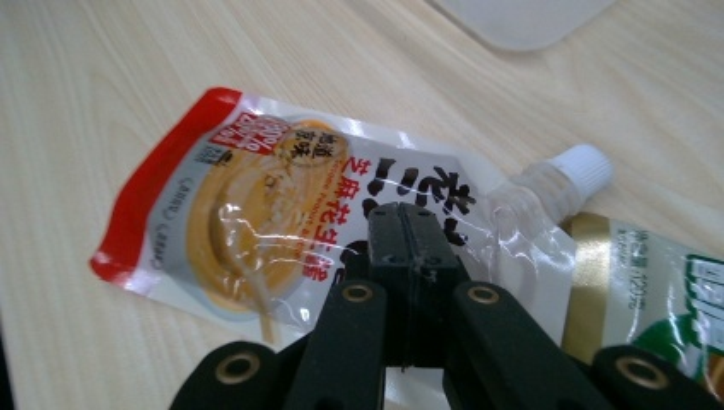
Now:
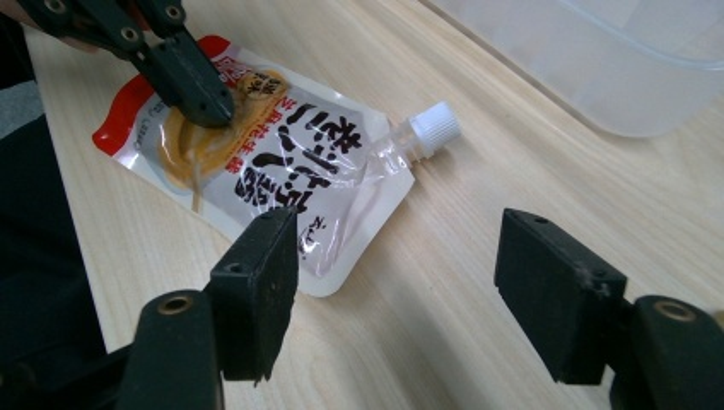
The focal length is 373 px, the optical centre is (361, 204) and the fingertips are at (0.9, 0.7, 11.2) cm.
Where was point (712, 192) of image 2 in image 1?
[595, 102]
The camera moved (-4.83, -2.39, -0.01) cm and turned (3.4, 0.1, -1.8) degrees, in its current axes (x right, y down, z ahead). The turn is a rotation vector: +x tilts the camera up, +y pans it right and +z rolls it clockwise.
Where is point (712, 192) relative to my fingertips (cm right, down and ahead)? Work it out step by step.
In image 1: (595, 102)
Lens distortion: small
Without the rotation = (595, 102) rotated by (-3.4, -0.1, 1.8) degrees = (594, 133)
Shift in x = 594 - 712 = -118 px
Pixels from centre = 594 - 361 = 233 px
Depth = (focal length × move right - pixels from centre × move ahead) / shift = (373 × (-4.83) - 233 × (-0.01)) / (-118) = (-1801.59 - (-2.33)) / (-118) = -1799.26 / (-118) = 15.2 cm
Right of the camera ≈ 14.5 cm
Down from the camera ≈ -0.5 cm
From the fingertips = (right, down, depth) - fingertips = (14.5, -0.5, 15.2) - (0.9, 0.7, 11.2) = (13.6, -1.2, 4.0) cm
Would the fingertips close on that exact spot? no
